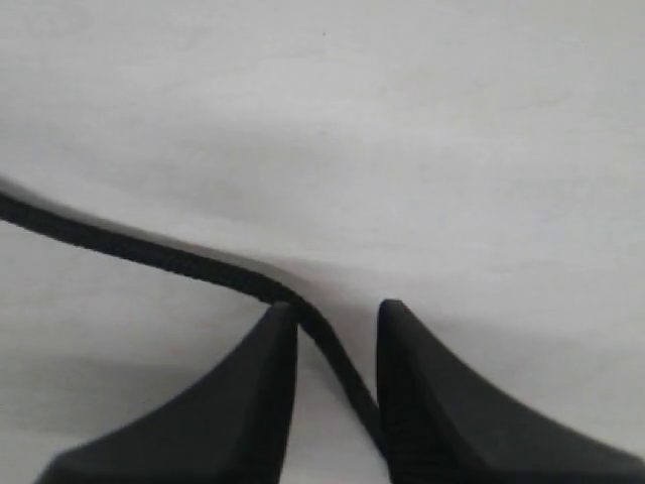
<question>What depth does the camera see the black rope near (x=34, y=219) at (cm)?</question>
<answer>14.8</answer>
